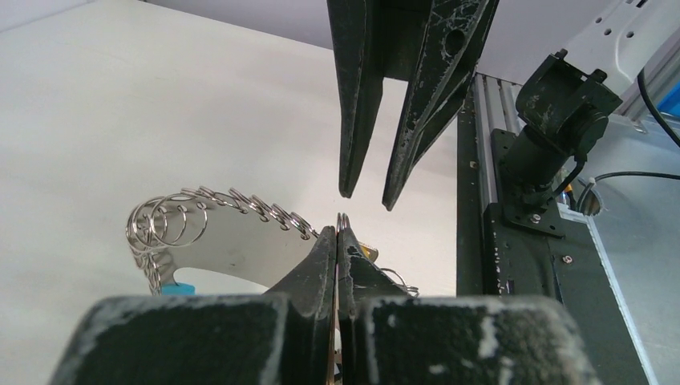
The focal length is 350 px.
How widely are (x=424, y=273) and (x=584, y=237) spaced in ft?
0.69

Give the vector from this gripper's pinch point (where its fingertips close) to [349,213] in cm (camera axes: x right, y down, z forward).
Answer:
(0.9, 0.2, 21.9)

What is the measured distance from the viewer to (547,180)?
0.42m

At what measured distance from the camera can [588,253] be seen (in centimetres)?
37.5

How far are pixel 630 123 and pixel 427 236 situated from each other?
55.1 cm

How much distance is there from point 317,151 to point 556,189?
0.990 ft

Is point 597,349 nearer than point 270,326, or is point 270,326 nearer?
point 270,326

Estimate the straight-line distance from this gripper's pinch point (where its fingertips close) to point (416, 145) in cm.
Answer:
5.5

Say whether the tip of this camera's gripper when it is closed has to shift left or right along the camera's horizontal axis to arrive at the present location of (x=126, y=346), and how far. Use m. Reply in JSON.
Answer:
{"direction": "left", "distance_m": 0.017}

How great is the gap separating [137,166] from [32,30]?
1.216ft

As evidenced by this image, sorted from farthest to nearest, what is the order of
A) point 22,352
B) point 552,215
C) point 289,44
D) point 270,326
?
point 289,44 → point 552,215 → point 22,352 → point 270,326

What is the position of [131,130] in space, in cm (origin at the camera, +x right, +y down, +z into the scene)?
(-24.9, -7.7, 40.5)

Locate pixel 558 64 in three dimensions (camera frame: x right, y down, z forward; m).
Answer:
(0.225, -0.136, 0.357)

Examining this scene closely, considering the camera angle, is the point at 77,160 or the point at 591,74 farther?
the point at 77,160

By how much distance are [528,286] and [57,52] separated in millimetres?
678

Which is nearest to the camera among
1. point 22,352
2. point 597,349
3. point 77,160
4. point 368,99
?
point 368,99

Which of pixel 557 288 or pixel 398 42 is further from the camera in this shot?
pixel 557 288

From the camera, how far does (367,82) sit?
0.512ft

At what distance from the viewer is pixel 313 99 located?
52.0cm

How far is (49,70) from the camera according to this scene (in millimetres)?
459

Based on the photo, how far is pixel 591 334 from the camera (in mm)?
303

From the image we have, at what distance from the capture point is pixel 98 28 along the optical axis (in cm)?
56.6

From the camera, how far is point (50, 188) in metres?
0.33

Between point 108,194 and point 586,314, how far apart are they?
18.42 inches

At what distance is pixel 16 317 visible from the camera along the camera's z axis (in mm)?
245

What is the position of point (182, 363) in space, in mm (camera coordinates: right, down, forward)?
(-14, 15, 30)

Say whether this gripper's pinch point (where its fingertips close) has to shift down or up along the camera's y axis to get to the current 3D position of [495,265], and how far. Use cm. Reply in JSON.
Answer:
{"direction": "down", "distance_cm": 5.3}
